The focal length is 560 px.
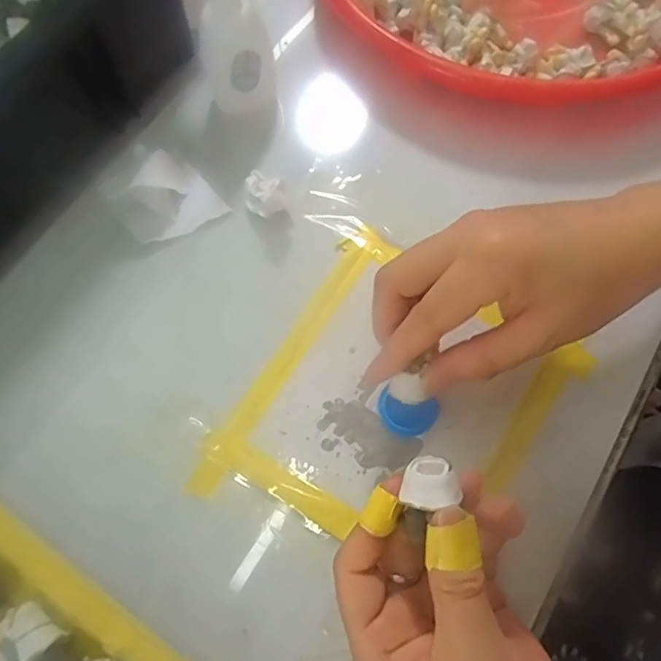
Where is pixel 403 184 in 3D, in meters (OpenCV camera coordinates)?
(0.044, -0.089, 0.345)

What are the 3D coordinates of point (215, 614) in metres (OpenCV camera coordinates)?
(-0.051, 0.125, 0.249)

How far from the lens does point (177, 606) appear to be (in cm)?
24.8

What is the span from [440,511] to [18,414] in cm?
21.6

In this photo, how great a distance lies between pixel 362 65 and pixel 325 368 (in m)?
0.193

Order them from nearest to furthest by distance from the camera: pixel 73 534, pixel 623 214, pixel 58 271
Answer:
pixel 623 214 < pixel 73 534 < pixel 58 271

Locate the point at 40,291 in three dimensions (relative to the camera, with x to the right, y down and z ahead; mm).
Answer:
(-167, -22, 324)

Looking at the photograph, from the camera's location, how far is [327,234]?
331 mm

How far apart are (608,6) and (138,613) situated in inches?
17.49

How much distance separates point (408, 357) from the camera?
24.0cm

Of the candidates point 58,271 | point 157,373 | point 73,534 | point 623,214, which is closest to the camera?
point 623,214

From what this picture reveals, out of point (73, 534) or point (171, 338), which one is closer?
point (73, 534)

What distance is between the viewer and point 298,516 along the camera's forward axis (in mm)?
271

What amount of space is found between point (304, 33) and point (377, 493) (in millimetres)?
311

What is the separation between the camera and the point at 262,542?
0.871 ft

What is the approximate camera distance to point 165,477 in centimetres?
27.6

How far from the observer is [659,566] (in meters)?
0.280

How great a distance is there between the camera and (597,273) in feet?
0.718

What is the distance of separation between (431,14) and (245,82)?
0.128m

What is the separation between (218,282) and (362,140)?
12.9 centimetres

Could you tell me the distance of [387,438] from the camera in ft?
0.931

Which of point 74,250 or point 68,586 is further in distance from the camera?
point 74,250

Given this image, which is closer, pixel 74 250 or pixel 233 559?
pixel 233 559
